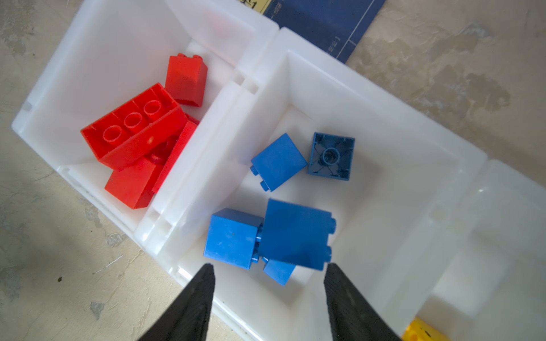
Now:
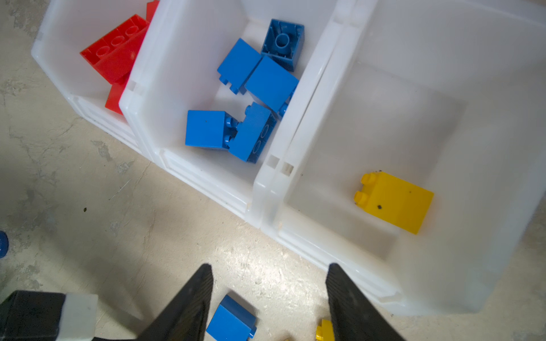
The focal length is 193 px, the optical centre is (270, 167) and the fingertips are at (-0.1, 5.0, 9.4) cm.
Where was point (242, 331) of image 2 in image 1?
out of view
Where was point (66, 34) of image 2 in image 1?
[64, 103]
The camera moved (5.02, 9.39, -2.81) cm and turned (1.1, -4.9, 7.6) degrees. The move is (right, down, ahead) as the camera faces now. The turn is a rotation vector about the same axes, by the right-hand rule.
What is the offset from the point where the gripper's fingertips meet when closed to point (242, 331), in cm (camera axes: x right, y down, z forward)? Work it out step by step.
In image 1: out of view, so can't triangulate
Depth ~ 18.5 cm
Right of the camera ~ -2.7 cm
Down from the camera ~ 14.8 cm
From the fingertips = (right, down, depth) - fingertips = (-2.7, 14.8, 18.5) - (-0.1, 5.0, 9.4) = (-2.6, 9.8, 9.1) cm
Between the fingers? no
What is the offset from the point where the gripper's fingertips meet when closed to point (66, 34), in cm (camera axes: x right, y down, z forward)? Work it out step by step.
In image 1: (64, 103)
Lens distortion: small
Corrected for the turn = (64, 103) rotated by (-1.1, 4.9, -7.6) degrees = (92, 136)
Shift in y = 136 - 34 = 102 px
Pixels from centre = 136 - 167 = -31 px
Depth = (focal length * move down - pixels from centre * move ahead) / shift = (193 * 9.39 - (-31) * (-2.81)) / 102 = (1812.27 - 87.11) / 102 = 1725.16 / 102 = 16.9 cm
Right of the camera ~ -17.9 cm
Down from the camera ~ -11.0 cm
From the fingertips = (right, down, depth) - fingertips = (-17.9, -11.0, 16.9) - (-0.1, 5.0, 9.4) = (-17.8, -16.0, 7.5) cm
Between the fingers? no
